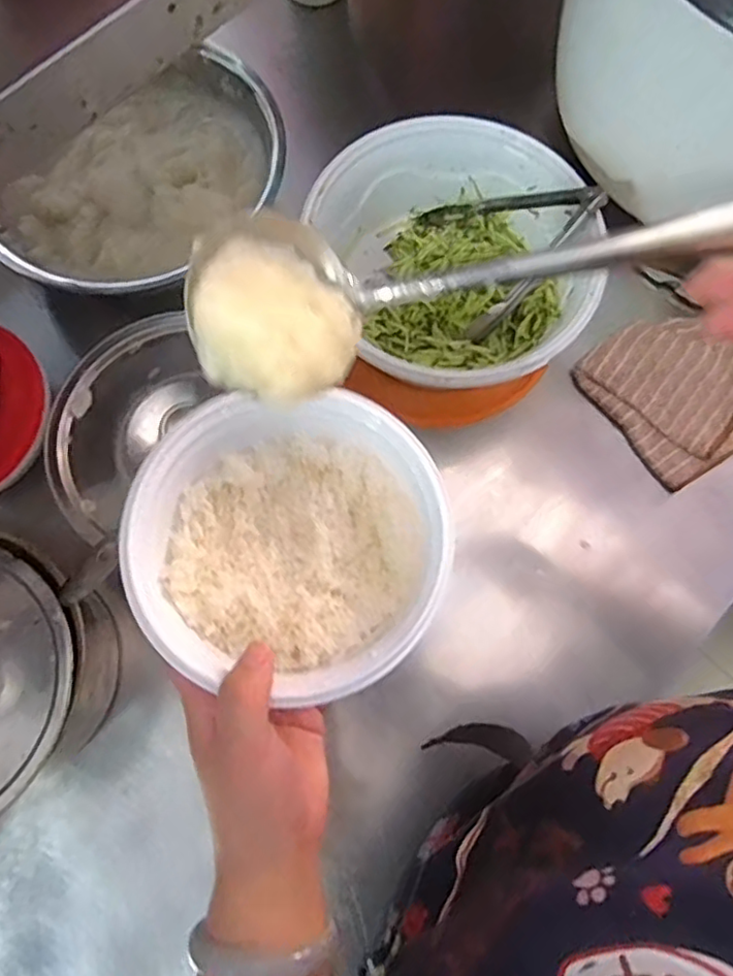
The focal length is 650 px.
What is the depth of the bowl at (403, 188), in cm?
56.3
